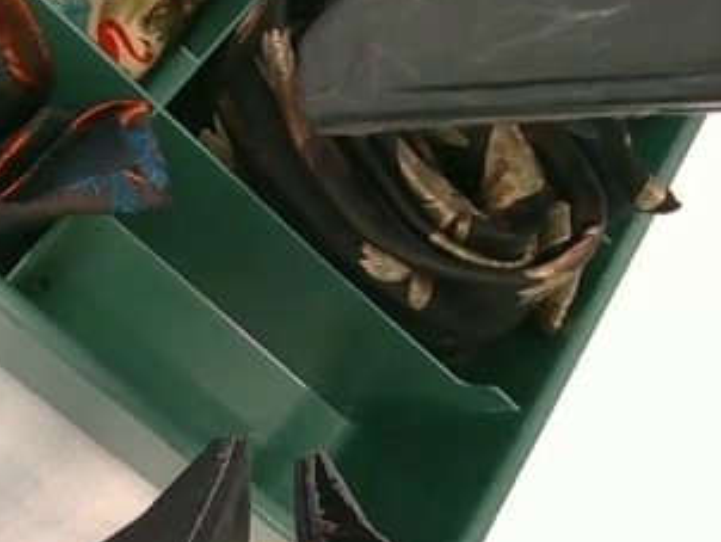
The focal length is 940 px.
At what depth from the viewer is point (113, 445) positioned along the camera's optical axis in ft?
0.81

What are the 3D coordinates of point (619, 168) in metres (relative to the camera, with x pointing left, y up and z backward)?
(-0.062, 0.024, -0.235)

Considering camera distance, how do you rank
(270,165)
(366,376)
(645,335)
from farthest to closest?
(645,335)
(366,376)
(270,165)

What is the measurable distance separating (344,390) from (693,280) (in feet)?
0.63

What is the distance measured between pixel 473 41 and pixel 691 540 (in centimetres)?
29.2

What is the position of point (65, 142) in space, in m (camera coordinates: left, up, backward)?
(0.064, 0.028, -0.204)

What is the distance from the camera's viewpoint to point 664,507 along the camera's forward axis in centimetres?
36.2

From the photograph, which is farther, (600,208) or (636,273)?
(636,273)

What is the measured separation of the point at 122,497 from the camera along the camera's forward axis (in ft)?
0.84

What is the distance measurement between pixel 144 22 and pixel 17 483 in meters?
0.13

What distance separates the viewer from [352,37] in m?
0.14

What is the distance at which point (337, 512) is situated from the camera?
0.360ft

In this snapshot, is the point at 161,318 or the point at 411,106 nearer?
the point at 411,106

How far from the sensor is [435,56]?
0.13m

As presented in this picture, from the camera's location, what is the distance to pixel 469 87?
0.13m

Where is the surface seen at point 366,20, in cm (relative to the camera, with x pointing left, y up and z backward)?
(-0.1, 3.5, -13.6)

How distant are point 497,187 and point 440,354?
1.74 inches

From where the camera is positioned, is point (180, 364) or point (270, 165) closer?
point (270, 165)

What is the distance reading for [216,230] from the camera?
0.793ft

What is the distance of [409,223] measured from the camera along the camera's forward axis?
8.42 inches

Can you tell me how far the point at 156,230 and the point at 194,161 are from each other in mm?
47

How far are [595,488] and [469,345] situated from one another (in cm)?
14.1

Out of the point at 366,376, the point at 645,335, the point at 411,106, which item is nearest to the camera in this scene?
the point at 411,106
